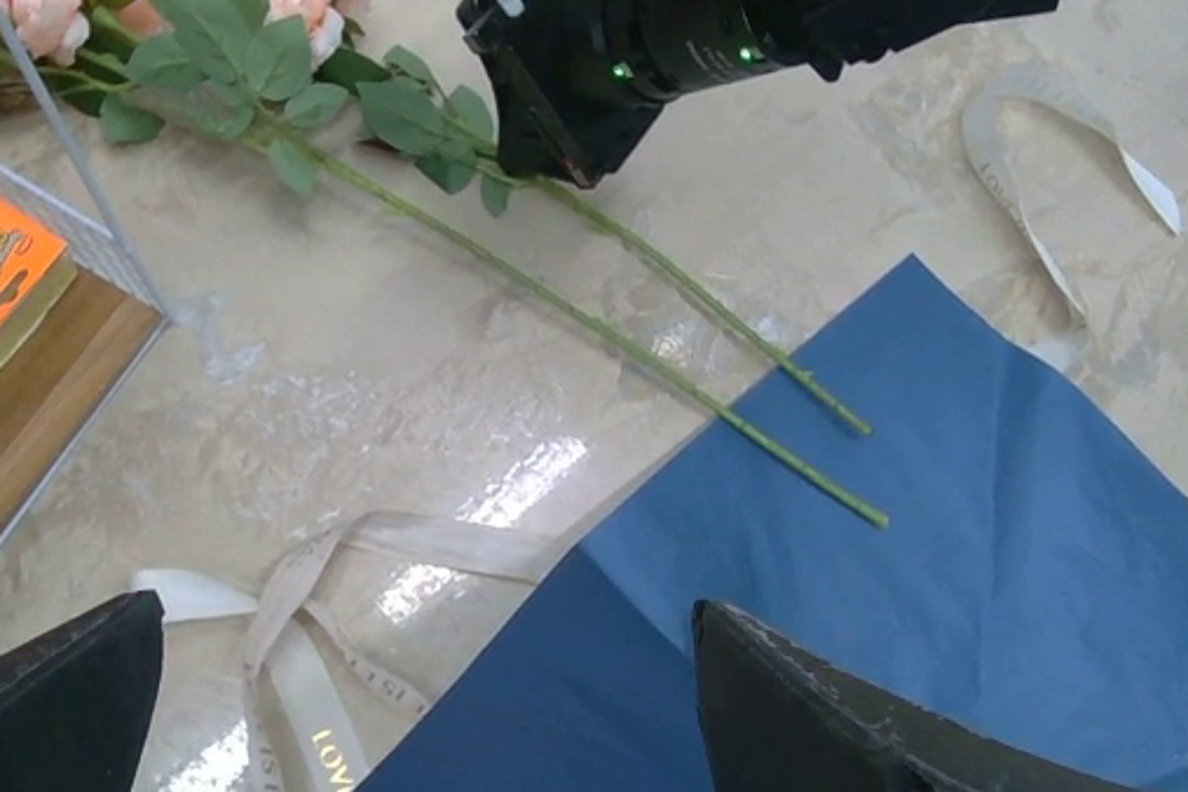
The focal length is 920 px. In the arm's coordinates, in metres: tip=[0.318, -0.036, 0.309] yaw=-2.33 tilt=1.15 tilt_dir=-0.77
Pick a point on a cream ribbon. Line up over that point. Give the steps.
Cream ribbon: pixel (280, 652)
Spot straight below the gripper: (432, 706)
Offset right in the picture: about -0.072 m
Offset up in the picture: about 0.024 m
Picture right, in the arm's axes = (cos(yaw), sin(yaw)) = (cos(-2.33), sin(-2.33)) = (-0.688, -0.725)
Picture up, in the arm's axes = (-sin(yaw), cos(yaw)) = (0.725, -0.688)
Move = offset right * picture right + offset up * picture up = -0.072 * (-0.688, -0.725) + 0.024 * (0.725, -0.688) = (0.067, 0.036) m
Goal = tip + move = (0.318, -0.036) + (0.067, 0.036) = (0.385, 0.000) m
Distance to move = sqrt(0.067^2 + 0.036^2) = 0.076 m
Lined up before the move (within 0.02 m)? 0.076 >= 0.02, so no
